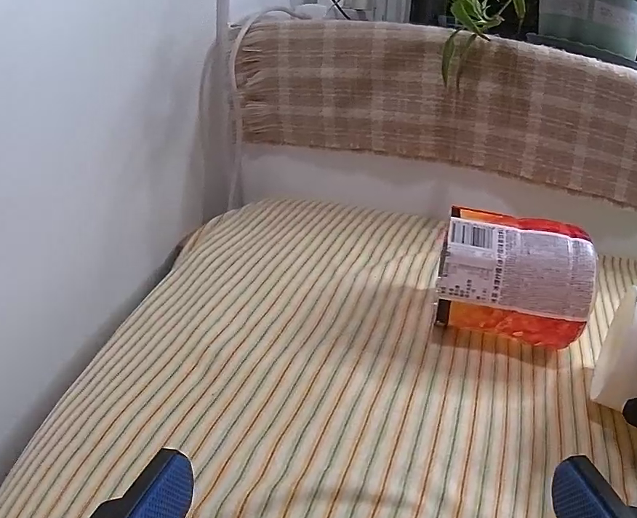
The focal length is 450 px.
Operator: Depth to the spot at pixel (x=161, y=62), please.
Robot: 36.6cm
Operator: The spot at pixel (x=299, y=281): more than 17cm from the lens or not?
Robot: yes
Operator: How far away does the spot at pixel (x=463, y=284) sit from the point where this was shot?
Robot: 24.9cm
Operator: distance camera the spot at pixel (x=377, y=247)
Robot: 38.9cm
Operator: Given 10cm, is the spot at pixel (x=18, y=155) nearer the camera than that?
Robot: no
